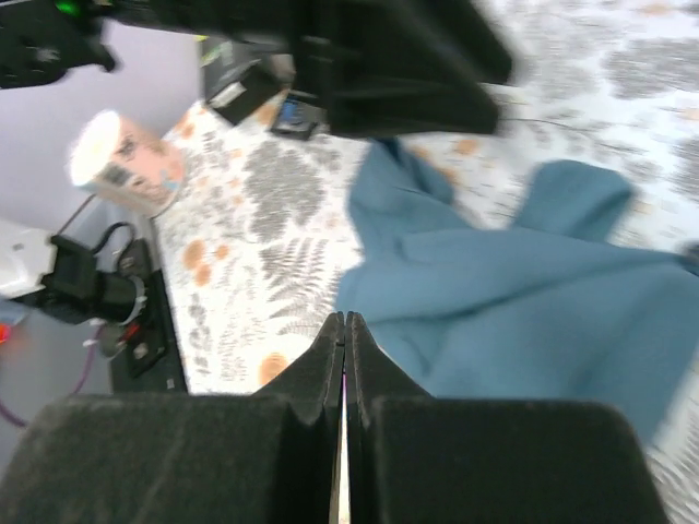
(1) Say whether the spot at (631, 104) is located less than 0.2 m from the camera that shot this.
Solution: No.
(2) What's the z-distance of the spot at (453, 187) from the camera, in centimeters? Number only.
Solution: 37
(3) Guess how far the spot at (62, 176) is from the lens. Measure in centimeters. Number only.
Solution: 72
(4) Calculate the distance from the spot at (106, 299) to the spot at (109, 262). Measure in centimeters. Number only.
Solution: 16
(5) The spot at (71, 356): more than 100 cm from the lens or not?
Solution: No.
